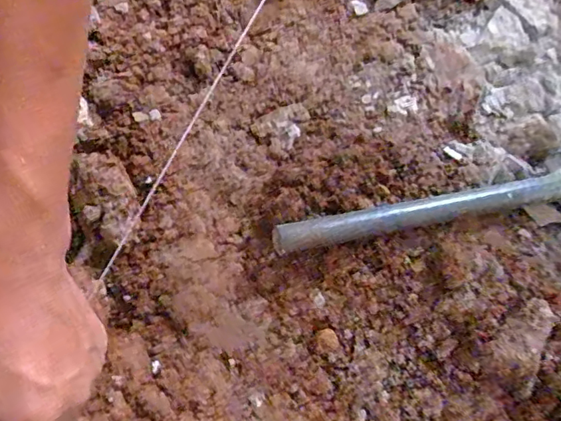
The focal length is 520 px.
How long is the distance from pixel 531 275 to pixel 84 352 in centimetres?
34.0

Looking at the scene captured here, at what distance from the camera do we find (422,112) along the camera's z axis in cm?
48.0

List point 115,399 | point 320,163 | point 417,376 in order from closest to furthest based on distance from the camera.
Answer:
point 115,399 → point 417,376 → point 320,163

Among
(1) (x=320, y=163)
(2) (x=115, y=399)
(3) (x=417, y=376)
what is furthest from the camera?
(1) (x=320, y=163)

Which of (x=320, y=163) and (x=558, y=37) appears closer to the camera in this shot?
(x=320, y=163)

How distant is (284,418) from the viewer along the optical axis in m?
0.366

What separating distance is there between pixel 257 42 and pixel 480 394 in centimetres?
34.4

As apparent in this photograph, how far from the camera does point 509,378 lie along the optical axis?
0.386 meters

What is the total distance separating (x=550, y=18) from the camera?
52.3 centimetres

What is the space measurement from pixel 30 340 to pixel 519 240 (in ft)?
1.238

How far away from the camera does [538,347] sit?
38.9cm

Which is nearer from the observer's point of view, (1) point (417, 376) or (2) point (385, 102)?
(1) point (417, 376)

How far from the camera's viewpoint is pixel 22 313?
0.771 ft

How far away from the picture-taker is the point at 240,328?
0.378m

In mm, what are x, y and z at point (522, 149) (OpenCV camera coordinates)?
(203, -51, 473)

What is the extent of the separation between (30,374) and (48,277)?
4.7 centimetres

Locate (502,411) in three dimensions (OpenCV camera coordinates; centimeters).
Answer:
(15.2, 14.0, 38.4)

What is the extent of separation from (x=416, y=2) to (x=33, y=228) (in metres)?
0.437

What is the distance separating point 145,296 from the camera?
37.9 centimetres

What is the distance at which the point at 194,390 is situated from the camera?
14.06 inches

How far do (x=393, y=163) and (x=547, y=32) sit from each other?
0.699ft

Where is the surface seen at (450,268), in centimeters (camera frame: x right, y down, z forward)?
(12.4, 4.3, 40.5)

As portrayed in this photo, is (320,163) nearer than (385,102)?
Yes
